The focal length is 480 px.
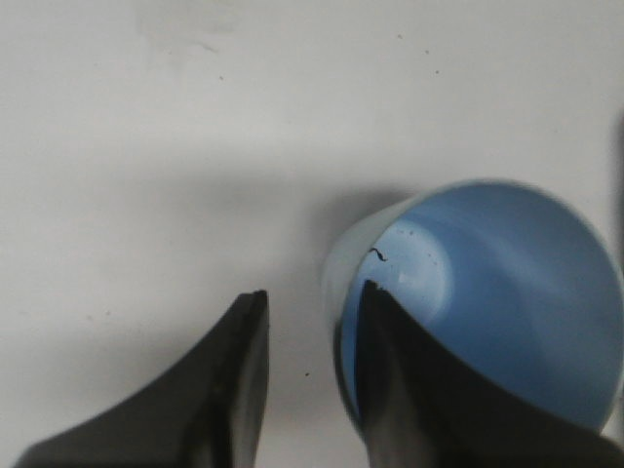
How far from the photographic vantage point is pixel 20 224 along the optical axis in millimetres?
173

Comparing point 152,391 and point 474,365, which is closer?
point 152,391

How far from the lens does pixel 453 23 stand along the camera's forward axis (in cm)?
20.4

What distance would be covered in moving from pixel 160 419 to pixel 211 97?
0.142 meters

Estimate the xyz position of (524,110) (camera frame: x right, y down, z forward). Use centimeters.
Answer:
(9.2, -4.4, 21.0)

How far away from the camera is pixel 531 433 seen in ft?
0.203

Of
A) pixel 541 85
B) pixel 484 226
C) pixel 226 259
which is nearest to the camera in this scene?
pixel 484 226

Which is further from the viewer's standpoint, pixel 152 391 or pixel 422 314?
pixel 422 314

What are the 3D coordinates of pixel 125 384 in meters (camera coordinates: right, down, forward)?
(-0.070, 0.064, 0.179)

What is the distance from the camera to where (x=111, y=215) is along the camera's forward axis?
179 millimetres

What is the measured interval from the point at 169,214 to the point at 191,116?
0.038 metres

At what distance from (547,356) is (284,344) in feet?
0.307

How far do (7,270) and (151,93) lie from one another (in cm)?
8.2

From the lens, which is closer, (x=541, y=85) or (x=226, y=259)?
(x=226, y=259)

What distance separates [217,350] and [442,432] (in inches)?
1.64

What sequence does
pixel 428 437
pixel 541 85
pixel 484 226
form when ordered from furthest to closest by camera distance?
1. pixel 541 85
2. pixel 484 226
3. pixel 428 437

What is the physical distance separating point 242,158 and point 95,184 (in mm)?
55

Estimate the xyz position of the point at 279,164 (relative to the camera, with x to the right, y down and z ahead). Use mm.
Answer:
(-13, -19, 190)

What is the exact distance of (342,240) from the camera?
0.193 m

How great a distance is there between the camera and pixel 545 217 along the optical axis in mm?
152

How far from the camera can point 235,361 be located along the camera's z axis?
0.279 feet

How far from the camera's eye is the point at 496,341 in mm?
165

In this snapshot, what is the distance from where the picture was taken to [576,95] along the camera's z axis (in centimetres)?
21.4
